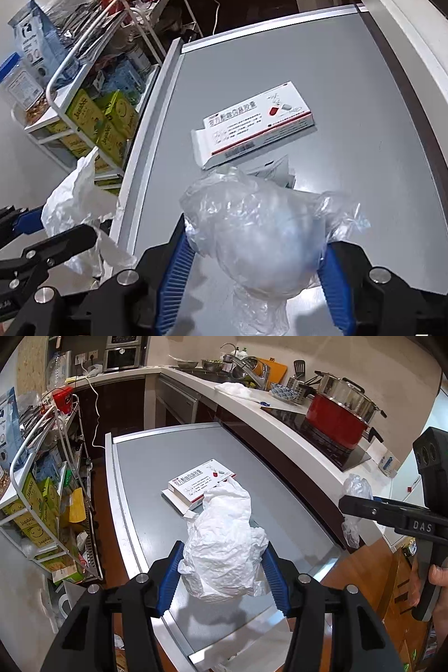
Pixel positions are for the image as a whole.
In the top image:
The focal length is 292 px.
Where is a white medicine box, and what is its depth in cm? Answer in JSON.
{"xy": [257, 122], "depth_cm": 34.8}
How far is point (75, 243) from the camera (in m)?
0.15
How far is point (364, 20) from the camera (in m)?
0.45
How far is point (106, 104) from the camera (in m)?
0.75
